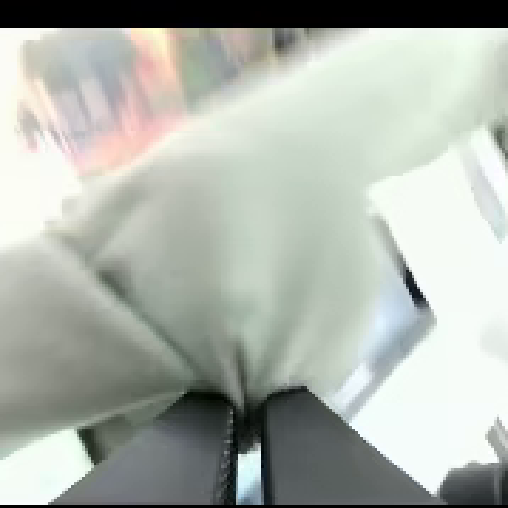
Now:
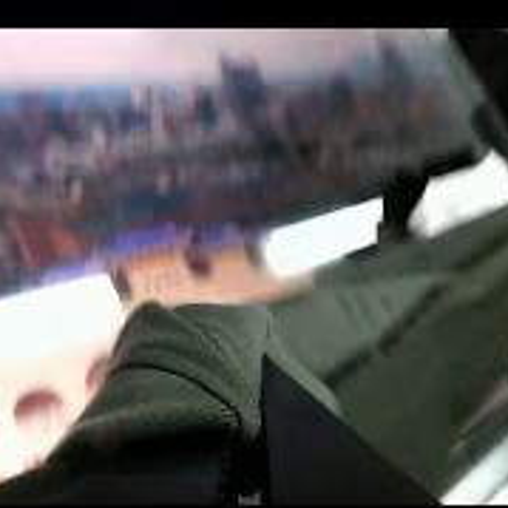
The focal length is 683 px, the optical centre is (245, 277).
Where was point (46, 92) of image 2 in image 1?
out of view
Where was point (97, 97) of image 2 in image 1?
out of view
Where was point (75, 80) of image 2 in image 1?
out of view
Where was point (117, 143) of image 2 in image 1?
out of view
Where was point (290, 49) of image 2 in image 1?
out of view
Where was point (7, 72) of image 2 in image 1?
out of view
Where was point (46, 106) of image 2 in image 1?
out of view
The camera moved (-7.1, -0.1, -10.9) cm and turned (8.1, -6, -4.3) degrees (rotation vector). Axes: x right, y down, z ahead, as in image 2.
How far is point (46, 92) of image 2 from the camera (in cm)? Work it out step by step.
Match in image 1: out of view, so can't triangulate
Estimated depth ≈ 63.2 cm
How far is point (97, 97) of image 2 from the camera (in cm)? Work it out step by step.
Match in image 1: out of view, so can't triangulate
Estimated depth ≈ 66.5 cm
